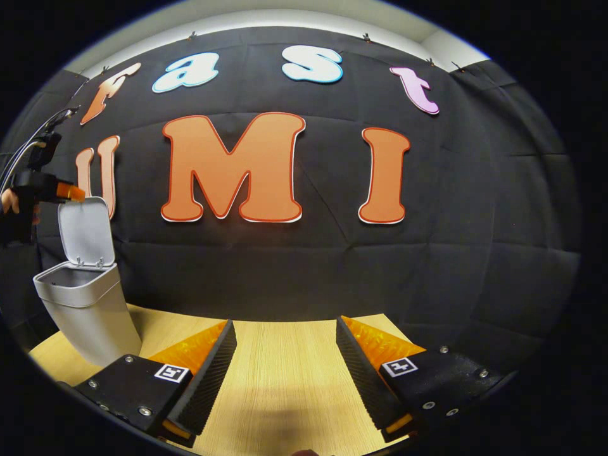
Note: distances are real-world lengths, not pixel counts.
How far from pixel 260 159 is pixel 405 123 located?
0.628 meters

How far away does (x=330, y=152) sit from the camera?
1.974 ft

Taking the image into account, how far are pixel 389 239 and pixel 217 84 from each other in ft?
2.828

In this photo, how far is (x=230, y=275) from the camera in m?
0.602

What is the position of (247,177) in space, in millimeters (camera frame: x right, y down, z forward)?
(-157, -167, 551)

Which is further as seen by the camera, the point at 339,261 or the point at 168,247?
the point at 339,261

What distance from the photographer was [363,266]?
2.322 feet

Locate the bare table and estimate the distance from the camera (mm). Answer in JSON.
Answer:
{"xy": [277, 386], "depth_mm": 386}

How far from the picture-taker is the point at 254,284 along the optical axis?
0.628 m

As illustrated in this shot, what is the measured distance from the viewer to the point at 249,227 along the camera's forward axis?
586mm

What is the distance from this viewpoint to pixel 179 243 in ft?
1.767

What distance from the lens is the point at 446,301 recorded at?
83.6 cm

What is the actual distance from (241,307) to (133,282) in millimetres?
418

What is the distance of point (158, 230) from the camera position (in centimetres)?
50.5

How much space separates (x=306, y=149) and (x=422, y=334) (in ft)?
3.939

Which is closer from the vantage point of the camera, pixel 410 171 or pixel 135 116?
pixel 135 116

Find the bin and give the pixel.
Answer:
[91,311]

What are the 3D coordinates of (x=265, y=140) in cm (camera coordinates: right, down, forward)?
(-10.7, -29.3, 53.9)
